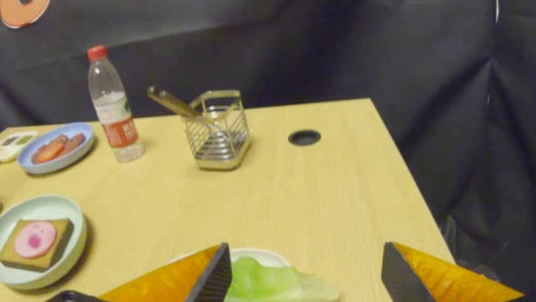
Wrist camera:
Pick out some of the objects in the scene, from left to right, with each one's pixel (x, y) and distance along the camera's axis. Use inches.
1. plastic bottle: [106, 88], 17.5 in
2. metal wire basket: [218, 138], 18.8 in

